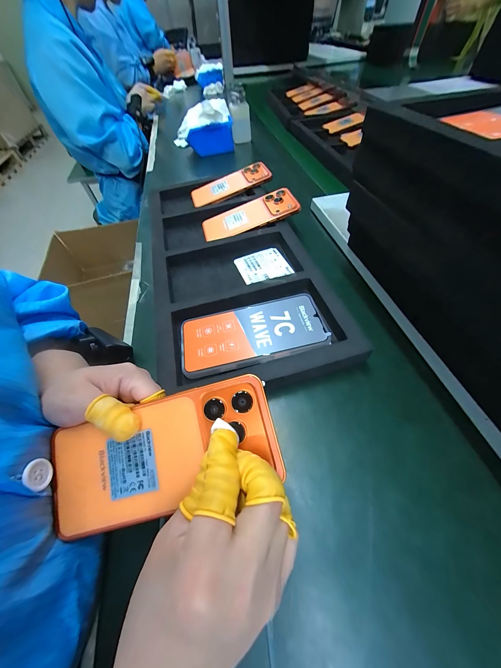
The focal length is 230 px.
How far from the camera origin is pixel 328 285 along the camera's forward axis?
0.29 m

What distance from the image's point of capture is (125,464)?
0.16 meters

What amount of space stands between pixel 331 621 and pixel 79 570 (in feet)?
0.56

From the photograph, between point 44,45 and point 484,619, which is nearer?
point 484,619

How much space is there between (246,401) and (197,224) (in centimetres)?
37.9

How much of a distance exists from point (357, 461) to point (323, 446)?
30mm

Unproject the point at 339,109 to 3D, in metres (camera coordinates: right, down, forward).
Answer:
(0.281, -0.703, 0.729)

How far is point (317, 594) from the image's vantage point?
16.1 centimetres

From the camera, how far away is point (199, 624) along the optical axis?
89 mm

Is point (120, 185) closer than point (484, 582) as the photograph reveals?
No

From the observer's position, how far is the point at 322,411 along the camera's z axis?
0.23 metres

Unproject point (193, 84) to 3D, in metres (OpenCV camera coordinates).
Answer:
(-0.270, -1.182, 1.103)

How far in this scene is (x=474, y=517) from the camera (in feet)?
0.57

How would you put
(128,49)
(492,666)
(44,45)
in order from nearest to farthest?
(492,666) < (44,45) < (128,49)

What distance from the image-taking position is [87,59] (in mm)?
625

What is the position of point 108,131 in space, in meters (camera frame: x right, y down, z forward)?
(-0.424, -0.603, 0.695)

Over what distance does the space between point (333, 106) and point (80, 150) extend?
849mm

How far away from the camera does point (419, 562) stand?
16.3 cm

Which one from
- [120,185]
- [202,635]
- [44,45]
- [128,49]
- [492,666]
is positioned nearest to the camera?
[202,635]

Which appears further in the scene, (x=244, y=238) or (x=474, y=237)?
(x=244, y=238)

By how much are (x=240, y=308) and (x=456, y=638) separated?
0.992ft

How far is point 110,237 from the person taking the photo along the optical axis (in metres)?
0.96

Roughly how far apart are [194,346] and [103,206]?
1.05 m
